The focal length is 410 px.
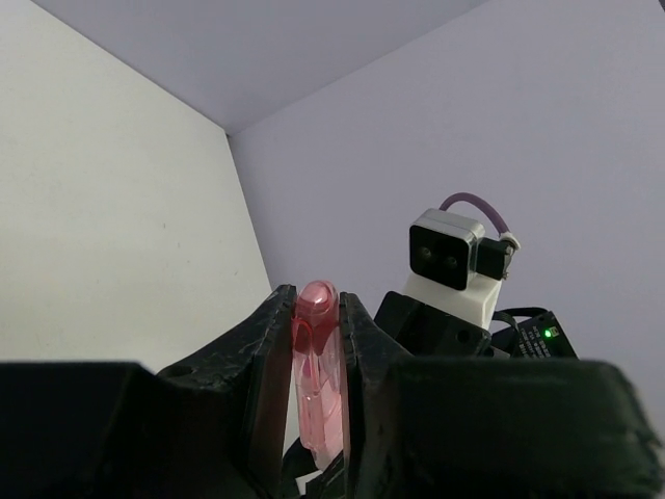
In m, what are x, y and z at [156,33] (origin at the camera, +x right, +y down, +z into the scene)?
(-0.283, -0.353, 0.650)

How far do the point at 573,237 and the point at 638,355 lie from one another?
0.214 m

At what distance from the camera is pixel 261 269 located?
2.786 feet

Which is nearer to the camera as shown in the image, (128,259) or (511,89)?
(128,259)

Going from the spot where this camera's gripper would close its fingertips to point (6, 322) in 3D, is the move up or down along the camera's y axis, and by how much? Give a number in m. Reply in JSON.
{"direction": "down", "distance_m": 0.044}

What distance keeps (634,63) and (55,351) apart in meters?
0.946

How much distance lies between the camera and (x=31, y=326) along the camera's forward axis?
37.3 centimetres

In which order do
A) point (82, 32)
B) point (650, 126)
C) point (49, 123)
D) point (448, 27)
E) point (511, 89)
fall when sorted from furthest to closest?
point (448, 27)
point (511, 89)
point (650, 126)
point (82, 32)
point (49, 123)

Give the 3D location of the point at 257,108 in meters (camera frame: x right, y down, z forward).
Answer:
(-0.170, -0.327, 0.920)

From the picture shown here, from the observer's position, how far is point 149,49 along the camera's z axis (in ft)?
2.211

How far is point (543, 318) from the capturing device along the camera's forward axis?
0.284 m

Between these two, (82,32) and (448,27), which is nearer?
(82,32)

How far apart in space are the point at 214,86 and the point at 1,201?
1.681 ft

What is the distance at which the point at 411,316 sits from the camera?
0.793 feet

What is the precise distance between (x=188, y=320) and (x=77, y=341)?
17.7cm

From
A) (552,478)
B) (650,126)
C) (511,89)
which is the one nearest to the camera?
(552,478)

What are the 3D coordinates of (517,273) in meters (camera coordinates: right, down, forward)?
(0.336, 0.037, 0.738)

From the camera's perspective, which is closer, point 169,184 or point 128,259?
point 128,259

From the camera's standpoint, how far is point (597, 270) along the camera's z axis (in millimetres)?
689

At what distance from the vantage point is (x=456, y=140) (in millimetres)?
804

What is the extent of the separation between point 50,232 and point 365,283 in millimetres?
556

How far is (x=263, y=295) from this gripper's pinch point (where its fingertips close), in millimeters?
682

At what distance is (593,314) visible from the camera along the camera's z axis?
2.249ft

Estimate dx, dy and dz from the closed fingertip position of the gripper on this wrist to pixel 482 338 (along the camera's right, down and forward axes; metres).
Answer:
(0.086, 0.029, 0.067)

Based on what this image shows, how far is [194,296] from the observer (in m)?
0.610

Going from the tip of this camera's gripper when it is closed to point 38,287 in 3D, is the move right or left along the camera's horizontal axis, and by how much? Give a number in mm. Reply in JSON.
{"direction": "left", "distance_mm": 280}

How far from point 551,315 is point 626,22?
71.9 centimetres
